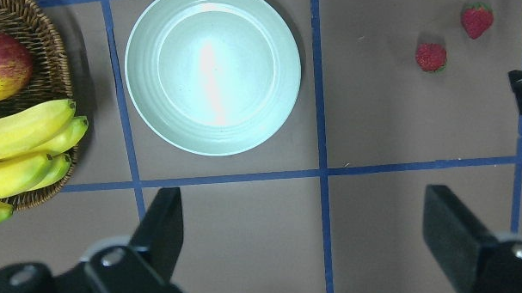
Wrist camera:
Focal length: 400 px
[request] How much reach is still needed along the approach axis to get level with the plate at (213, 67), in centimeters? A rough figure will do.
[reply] 31 cm.
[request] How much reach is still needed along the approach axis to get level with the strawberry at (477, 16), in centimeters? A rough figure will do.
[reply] 29 cm.
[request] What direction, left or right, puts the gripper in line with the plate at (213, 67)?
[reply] Left.
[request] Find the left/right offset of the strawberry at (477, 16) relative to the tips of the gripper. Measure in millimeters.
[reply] Right 196 mm.
